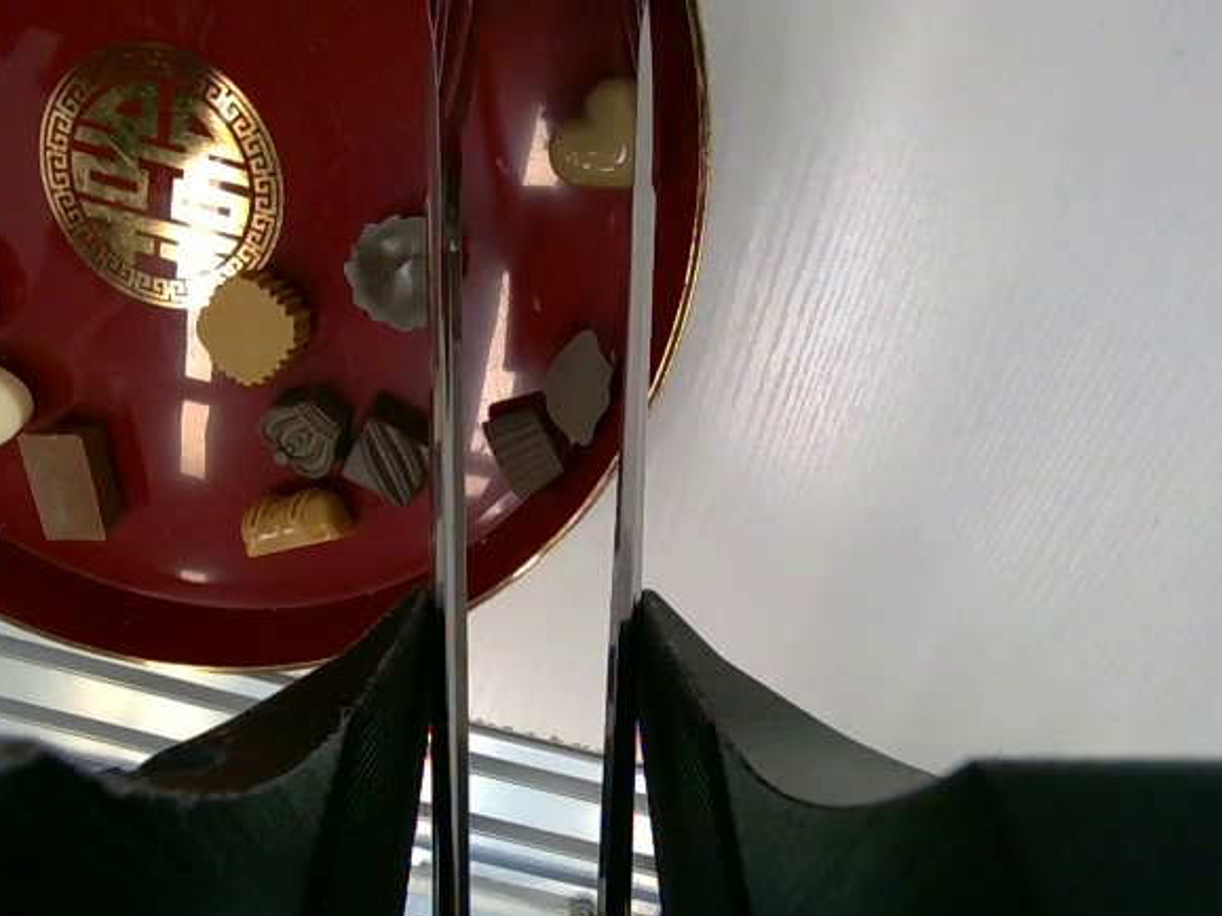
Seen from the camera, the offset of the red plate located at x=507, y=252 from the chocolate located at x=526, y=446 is 0.5 centimeters left, 5.4 centimeters up and 0.9 centimeters back.
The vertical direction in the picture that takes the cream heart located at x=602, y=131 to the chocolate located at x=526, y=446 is down.
